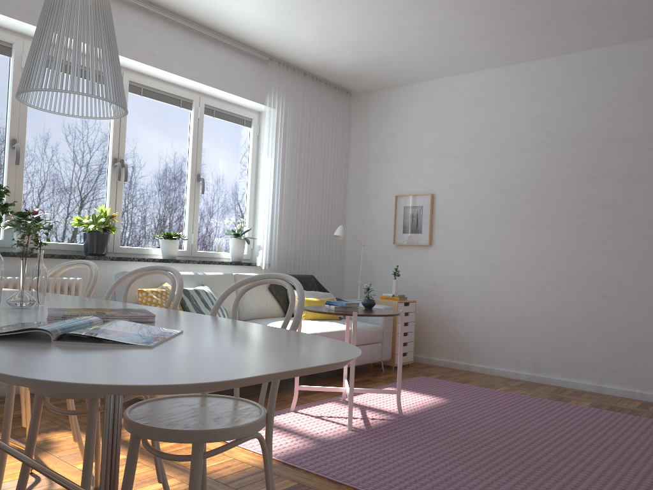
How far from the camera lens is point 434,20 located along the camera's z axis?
4.44 metres

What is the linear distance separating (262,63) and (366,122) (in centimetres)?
146

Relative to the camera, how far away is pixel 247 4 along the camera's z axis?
14.2ft

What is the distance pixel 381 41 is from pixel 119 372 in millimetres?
4562

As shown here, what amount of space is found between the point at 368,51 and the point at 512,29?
1.27 m

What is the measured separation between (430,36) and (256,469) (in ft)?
12.3

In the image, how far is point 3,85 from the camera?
3864 millimetres

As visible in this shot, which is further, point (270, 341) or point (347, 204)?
point (347, 204)

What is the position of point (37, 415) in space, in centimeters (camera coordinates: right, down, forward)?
(-101, 56, 198)

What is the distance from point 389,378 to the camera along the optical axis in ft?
16.0

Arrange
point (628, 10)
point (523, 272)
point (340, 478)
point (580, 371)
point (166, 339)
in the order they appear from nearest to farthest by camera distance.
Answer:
point (166, 339)
point (340, 478)
point (628, 10)
point (580, 371)
point (523, 272)

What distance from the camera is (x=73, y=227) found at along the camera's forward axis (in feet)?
14.0

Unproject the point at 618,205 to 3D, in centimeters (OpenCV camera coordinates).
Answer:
(241, -41, 467)

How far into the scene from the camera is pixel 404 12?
432 centimetres

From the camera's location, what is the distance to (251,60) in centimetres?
527

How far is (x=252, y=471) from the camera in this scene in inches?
101

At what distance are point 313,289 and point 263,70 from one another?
2.15 metres

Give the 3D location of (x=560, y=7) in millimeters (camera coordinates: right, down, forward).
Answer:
(1703, -1803, 4120)

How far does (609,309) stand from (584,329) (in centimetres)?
27

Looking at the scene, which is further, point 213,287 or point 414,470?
point 213,287

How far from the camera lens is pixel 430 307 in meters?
5.73

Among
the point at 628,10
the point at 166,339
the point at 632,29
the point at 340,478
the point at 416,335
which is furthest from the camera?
the point at 416,335

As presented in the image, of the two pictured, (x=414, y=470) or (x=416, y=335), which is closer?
(x=414, y=470)
